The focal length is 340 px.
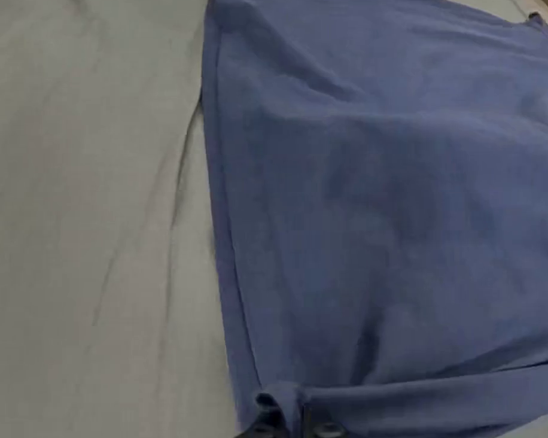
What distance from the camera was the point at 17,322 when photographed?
0.423 ft

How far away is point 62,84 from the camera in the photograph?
212 mm

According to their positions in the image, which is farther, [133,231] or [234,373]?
[133,231]

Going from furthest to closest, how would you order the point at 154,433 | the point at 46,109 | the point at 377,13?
the point at 377,13
the point at 46,109
the point at 154,433

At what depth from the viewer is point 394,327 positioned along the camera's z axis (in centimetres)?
13.9

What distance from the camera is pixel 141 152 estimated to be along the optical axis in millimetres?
183

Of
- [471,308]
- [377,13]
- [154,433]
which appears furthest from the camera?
[377,13]

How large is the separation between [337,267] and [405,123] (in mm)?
98

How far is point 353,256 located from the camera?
15.5 centimetres

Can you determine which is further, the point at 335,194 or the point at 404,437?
the point at 335,194

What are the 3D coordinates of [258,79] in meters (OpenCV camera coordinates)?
(-0.011, -0.092, 0.214)

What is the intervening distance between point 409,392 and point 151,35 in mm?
301

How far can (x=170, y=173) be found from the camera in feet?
0.581

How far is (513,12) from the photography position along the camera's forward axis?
0.460 meters

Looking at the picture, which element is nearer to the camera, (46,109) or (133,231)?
(133,231)

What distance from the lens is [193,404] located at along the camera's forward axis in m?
0.122

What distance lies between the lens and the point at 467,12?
1.082 feet

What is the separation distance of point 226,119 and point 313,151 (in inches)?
2.19

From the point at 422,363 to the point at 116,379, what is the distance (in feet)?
0.438

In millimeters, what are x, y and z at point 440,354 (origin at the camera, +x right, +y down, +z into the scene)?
(75, 60, 133)

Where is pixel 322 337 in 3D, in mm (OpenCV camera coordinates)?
(20, 50, 136)

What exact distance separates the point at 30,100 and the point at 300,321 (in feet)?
0.792

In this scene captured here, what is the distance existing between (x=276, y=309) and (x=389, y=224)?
2.82 inches
